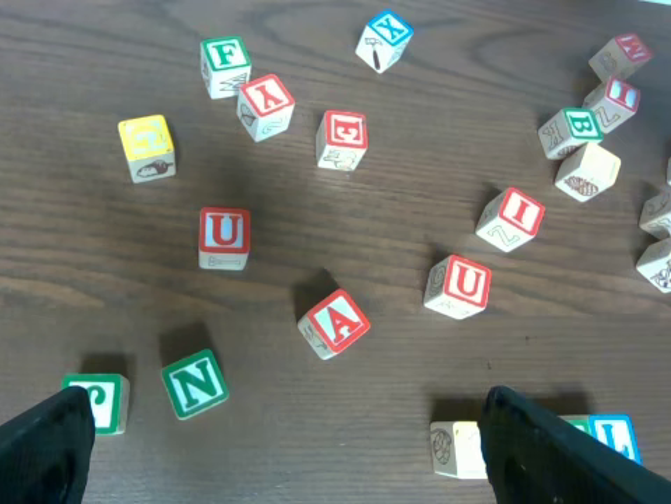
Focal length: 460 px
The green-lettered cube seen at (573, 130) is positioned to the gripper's right.
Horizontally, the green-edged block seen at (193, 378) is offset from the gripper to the left.
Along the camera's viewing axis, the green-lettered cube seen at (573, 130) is thirty-six centimetres out.
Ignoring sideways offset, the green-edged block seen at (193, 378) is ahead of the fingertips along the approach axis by twelve centimetres.
